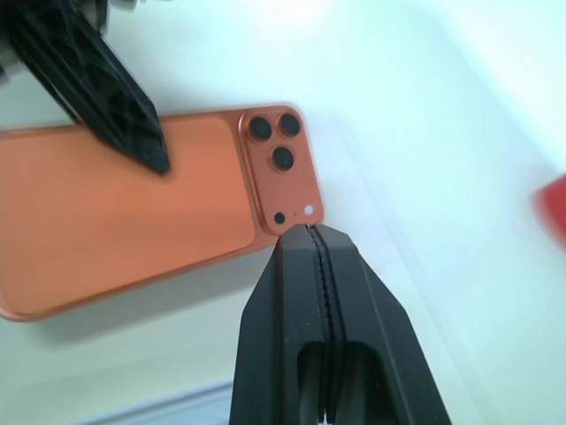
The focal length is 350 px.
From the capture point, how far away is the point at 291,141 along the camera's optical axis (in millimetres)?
180

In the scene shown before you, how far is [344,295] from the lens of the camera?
65 mm

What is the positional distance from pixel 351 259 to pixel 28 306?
0.109 meters

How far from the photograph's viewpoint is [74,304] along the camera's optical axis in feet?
0.395

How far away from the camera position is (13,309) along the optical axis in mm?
113

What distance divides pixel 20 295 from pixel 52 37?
0.088 meters

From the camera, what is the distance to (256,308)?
0.066 metres

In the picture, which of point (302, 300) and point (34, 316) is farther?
point (34, 316)

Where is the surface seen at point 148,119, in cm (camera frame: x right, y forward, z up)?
(-5.3, 14.2, 3.8)

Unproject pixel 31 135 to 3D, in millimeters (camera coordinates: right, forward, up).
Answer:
(-86, 120, 27)

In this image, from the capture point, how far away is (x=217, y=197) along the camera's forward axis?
152mm

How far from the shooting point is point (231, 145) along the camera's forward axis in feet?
0.530

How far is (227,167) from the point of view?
15.9 cm

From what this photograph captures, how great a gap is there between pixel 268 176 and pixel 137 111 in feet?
0.211

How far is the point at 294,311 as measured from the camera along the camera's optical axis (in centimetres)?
6.2

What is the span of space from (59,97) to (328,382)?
0.130 m

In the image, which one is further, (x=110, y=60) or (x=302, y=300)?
(x=110, y=60)

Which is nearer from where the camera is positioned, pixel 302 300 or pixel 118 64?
pixel 302 300

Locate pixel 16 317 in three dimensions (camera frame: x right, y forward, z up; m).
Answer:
(-0.086, 0.113, -0.034)

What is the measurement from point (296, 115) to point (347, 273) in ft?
0.425

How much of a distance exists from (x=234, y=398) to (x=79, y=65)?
4.87 inches
